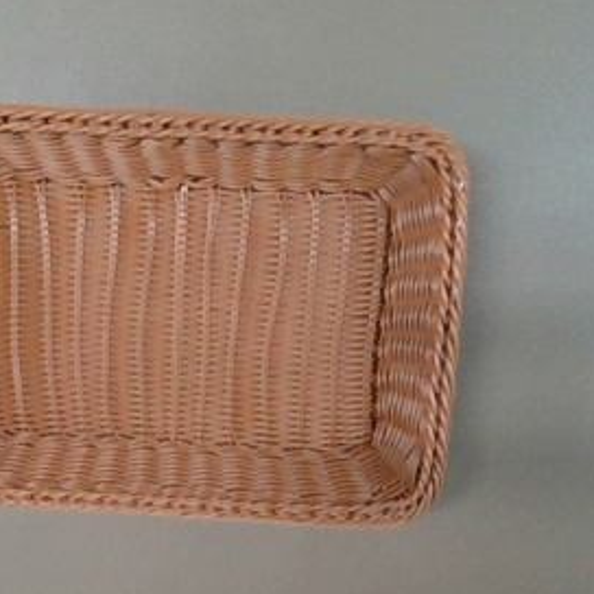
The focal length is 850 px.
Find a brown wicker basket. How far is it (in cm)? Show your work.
Position in the image: (167, 311)
Edges: (166, 512), (183, 115)
Size in pixels = sqrt((183 - 166)**2 + (512 - 115)**2) = 397 px
Real size ~ 24.1 cm
Depth = focal length * real size / size in pixels = 850 * 24.1 / 397 = 51.6 cm
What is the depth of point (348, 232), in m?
0.56
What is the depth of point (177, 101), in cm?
55.0
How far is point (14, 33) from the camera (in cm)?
54.6
